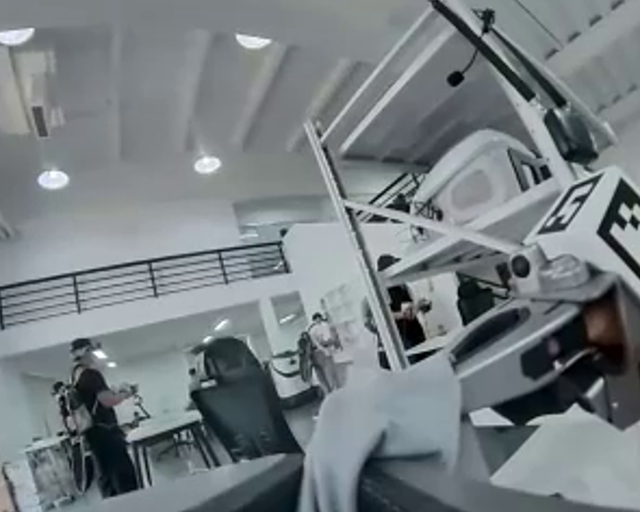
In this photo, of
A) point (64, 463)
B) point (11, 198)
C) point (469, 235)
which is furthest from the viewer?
point (11, 198)

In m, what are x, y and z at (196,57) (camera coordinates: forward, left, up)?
(4.377, 1.807, 2.989)

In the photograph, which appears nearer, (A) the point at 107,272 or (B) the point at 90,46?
(B) the point at 90,46

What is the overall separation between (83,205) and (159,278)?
79.32 inches

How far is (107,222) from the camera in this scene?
5.400m

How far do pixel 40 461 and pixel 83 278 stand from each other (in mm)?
3081

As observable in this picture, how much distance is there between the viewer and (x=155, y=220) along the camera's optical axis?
585.7 cm

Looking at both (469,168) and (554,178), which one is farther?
(469,168)

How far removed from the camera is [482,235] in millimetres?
658

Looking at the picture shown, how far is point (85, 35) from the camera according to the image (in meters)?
3.277

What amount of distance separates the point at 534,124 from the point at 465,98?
0.466 m

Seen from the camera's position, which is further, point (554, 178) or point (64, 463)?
point (64, 463)

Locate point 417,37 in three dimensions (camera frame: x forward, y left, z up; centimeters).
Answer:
(71.0, -23.4, 53.0)

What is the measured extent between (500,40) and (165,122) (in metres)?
5.832

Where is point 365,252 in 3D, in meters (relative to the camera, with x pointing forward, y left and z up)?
(0.956, -0.133, 0.010)

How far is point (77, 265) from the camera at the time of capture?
4.946 metres

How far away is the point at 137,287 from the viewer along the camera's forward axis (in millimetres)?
5345

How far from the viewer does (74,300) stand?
187.71 inches

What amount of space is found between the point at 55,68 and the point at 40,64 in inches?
13.08

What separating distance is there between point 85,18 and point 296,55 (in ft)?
15.404

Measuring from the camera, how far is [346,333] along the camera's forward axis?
17.565 ft

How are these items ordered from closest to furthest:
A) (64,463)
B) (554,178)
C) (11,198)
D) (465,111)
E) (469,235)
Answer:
(554,178) → (469,235) → (465,111) → (64,463) → (11,198)

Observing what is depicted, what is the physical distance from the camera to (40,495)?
96.34 inches
